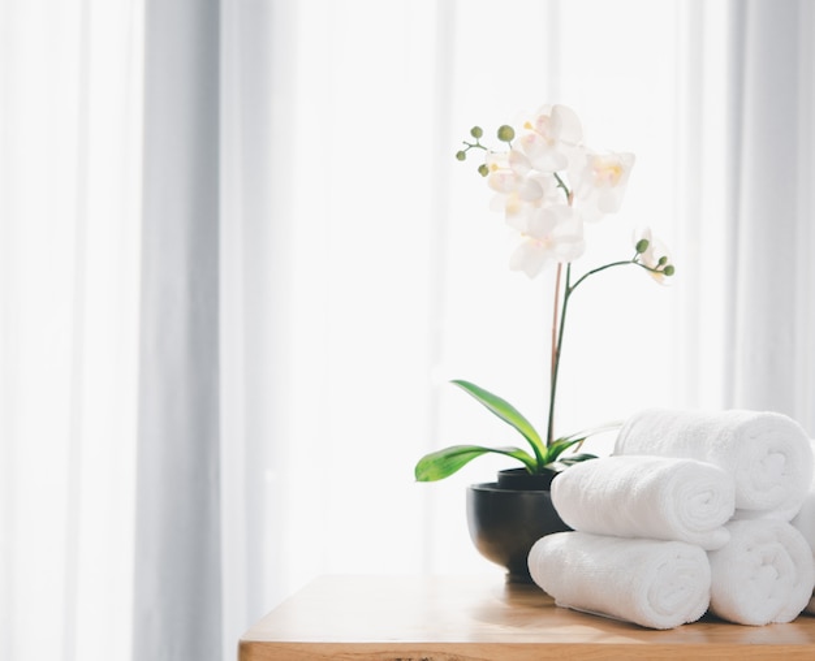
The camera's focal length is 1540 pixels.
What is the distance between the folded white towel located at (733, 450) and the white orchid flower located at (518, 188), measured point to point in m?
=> about 0.37 meters
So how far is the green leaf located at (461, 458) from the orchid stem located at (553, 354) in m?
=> about 0.15 meters
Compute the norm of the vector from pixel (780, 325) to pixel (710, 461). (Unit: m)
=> about 0.75 meters
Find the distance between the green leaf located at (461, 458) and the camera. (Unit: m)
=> about 1.68 meters
